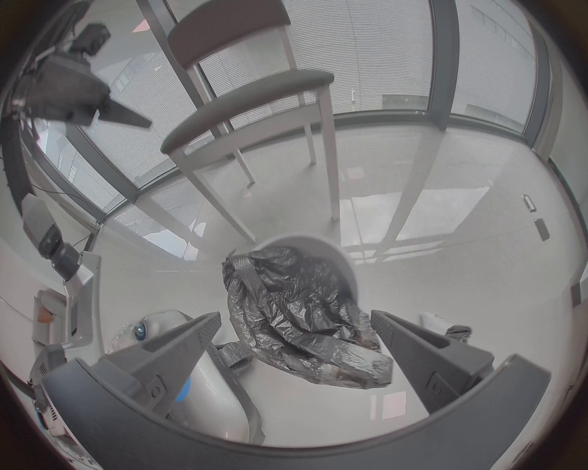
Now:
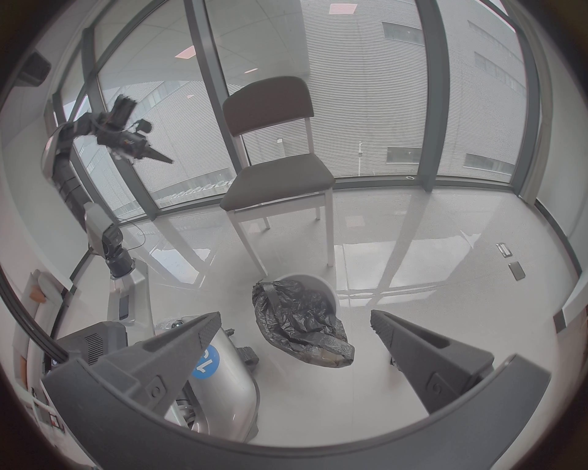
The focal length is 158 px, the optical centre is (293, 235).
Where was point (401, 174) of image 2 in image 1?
[409, 108]
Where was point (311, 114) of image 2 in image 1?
[288, 23]
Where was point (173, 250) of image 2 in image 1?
[153, 230]
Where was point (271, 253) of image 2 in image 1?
[257, 212]
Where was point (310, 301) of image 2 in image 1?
[313, 278]
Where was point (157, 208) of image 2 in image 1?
[136, 188]
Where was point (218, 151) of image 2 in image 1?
[183, 106]
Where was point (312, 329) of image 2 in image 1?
[320, 330]
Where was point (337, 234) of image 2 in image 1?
[339, 179]
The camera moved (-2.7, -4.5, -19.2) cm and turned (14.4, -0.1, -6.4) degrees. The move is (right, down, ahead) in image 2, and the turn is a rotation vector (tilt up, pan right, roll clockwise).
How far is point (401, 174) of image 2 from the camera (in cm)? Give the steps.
Match in image 1: (409, 108)
Lens distortion: too large to triangulate
Depth ≈ 113.7 cm
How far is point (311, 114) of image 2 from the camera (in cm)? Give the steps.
Match in image 1: (288, 23)
Lens distortion: too large to triangulate
Depth ≈ 59.0 cm
